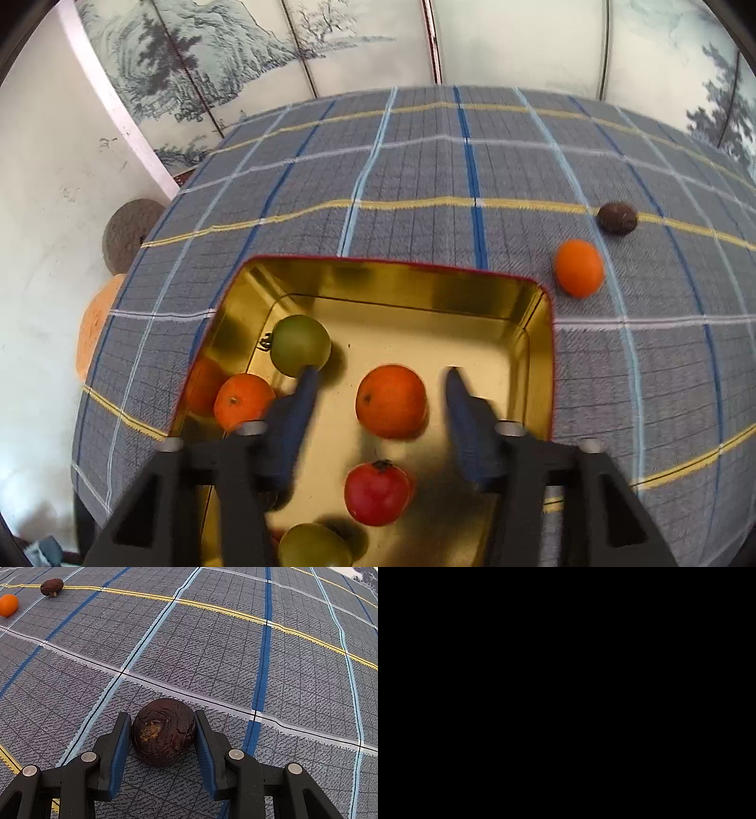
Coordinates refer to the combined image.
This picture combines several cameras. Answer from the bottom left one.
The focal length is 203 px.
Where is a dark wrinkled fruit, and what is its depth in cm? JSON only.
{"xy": [163, 732], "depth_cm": 9.7}
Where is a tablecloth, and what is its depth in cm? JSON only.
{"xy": [227, 640], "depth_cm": 17.2}
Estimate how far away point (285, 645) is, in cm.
16.3
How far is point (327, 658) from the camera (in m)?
0.148
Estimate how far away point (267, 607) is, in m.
0.201
